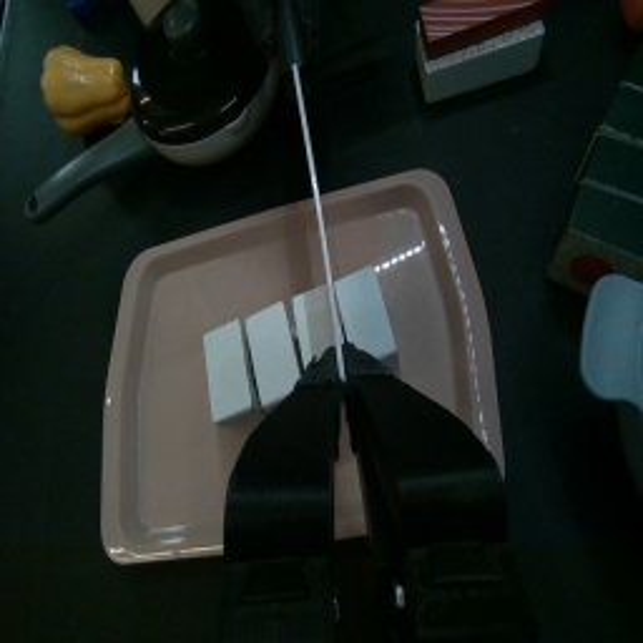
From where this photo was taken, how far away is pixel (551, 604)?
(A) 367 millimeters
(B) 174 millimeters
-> (B) 174 millimeters
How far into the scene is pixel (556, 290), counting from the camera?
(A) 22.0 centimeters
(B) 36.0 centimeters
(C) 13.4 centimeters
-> (A) 22.0 centimeters
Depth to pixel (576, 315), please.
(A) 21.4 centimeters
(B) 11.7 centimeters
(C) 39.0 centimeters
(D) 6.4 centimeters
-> (A) 21.4 centimeters
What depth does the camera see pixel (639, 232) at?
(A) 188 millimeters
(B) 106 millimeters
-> (A) 188 millimeters
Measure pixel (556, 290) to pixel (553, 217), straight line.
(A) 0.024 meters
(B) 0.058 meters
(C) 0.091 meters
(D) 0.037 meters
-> (D) 0.037 meters
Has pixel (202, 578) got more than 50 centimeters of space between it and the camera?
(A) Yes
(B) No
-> (B) No
